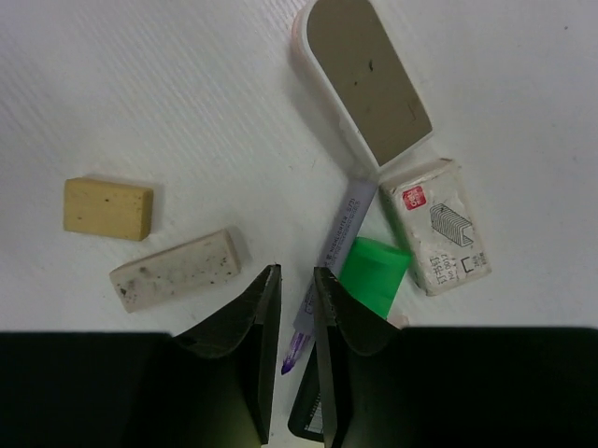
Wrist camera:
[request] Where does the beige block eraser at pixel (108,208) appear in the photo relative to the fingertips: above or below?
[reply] Above
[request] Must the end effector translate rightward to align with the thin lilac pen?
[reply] Yes
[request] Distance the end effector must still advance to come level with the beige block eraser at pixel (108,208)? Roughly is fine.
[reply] About 2 centimeters
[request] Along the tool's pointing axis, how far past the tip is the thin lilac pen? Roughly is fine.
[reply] About 2 centimeters
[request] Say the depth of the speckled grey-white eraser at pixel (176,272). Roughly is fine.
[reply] About 16 centimeters
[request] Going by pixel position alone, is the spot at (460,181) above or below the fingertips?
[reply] Above
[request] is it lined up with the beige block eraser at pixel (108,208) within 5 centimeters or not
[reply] No
